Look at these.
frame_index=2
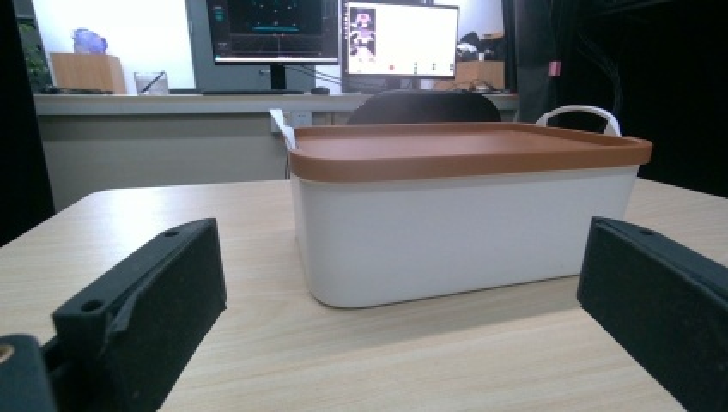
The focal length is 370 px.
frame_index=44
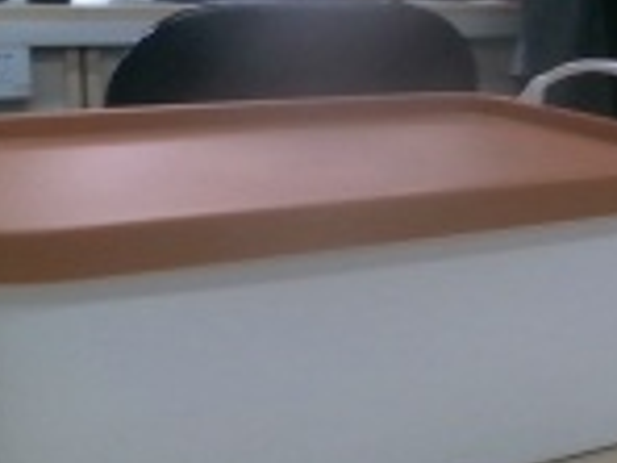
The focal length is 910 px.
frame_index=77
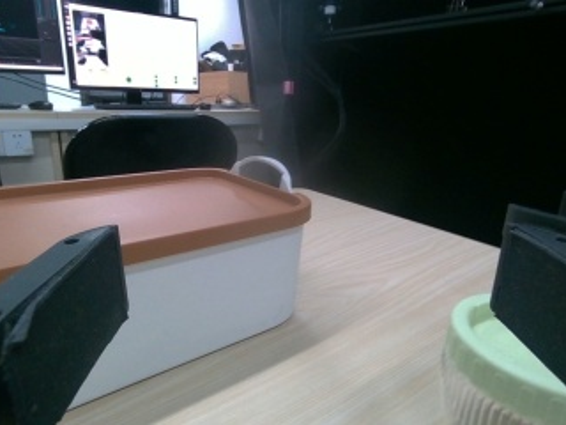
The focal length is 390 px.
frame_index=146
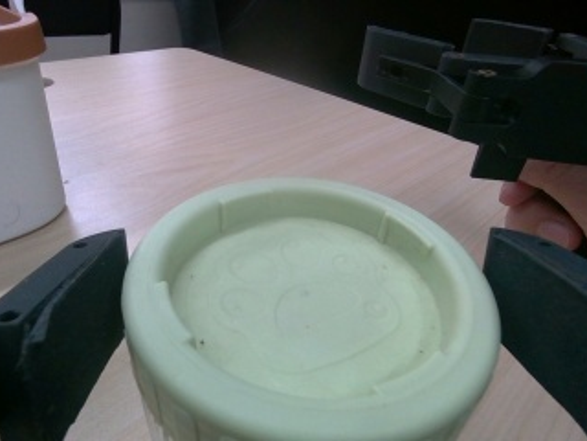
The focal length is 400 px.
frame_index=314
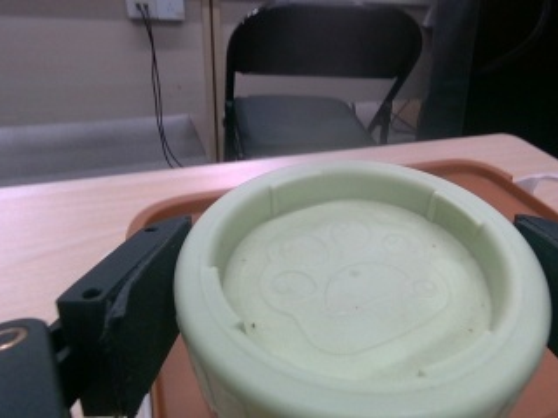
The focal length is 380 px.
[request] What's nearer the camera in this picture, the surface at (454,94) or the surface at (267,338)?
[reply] surface at (267,338)
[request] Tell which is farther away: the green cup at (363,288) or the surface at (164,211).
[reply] surface at (164,211)
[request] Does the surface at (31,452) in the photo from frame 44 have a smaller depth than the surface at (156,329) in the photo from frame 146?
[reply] nope
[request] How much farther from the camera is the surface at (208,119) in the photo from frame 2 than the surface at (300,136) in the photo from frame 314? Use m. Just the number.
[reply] 0.50
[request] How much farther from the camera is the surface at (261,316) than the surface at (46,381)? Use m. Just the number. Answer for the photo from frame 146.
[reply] 0.02
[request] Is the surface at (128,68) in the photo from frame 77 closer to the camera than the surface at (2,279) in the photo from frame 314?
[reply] nope
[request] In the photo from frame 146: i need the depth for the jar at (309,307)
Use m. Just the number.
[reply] 0.08
